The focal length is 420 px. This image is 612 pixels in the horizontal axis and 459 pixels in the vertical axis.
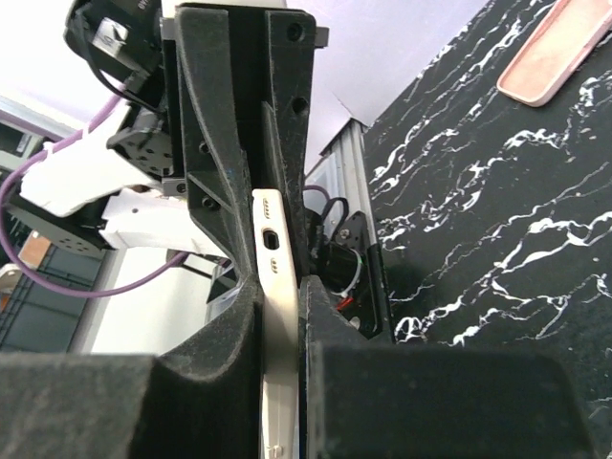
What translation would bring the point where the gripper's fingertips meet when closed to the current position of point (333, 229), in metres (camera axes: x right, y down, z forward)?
(0.050, -0.018, 0.503)

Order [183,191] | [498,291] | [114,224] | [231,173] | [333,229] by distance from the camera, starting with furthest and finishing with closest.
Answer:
[333,229], [114,224], [498,291], [183,191], [231,173]

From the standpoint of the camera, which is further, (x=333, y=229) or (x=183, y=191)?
(x=333, y=229)

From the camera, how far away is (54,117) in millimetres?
705

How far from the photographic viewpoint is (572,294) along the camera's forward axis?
313mm

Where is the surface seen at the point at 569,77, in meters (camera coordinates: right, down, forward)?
(0.253, -0.145, 0.394)

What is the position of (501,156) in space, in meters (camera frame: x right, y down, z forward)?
(0.202, -0.076, 0.427)

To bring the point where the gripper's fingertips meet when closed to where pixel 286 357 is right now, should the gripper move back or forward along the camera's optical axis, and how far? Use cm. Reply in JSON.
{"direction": "back", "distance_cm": 3.3}

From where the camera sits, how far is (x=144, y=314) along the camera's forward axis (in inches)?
90.54

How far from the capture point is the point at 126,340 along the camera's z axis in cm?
218.8

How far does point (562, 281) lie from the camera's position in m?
0.323

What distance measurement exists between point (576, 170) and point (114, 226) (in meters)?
0.480

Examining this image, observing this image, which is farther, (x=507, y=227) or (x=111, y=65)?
(x=507, y=227)

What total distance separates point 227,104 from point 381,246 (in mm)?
394

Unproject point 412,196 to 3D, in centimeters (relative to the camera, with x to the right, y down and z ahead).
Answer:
(13.5, -4.2, 52.5)

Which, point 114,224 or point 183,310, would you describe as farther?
point 183,310

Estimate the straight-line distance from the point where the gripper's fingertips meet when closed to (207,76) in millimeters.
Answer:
95

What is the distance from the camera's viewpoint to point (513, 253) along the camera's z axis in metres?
0.371

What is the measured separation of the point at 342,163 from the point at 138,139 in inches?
17.96

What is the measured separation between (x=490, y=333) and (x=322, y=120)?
19.85 inches

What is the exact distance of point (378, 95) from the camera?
2.285ft

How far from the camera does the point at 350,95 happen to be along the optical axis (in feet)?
2.316

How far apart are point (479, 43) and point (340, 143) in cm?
29.5

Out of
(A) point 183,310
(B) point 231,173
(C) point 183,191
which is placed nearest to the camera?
(B) point 231,173

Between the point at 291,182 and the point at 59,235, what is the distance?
1.365ft

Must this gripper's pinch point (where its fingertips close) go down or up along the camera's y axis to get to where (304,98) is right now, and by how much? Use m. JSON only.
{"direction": "up", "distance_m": 0.079}

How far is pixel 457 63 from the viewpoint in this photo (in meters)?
0.557
